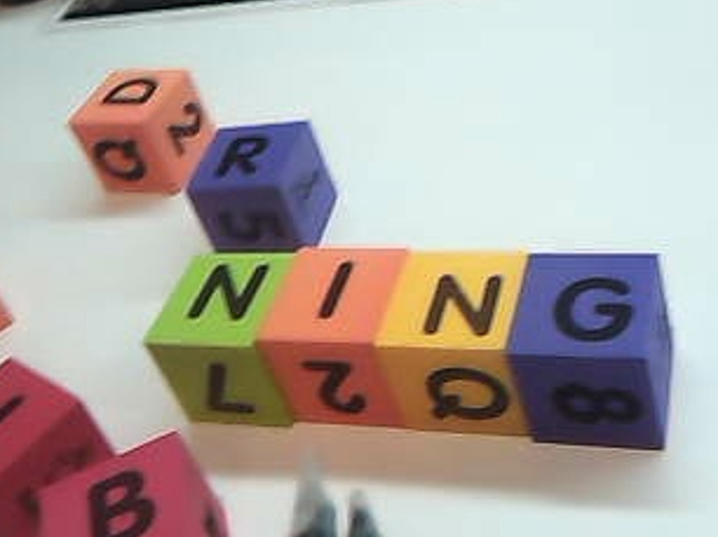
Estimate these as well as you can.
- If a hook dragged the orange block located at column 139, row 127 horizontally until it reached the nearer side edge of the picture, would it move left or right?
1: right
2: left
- 2
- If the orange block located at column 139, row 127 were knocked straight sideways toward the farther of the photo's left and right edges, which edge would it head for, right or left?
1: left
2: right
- 2
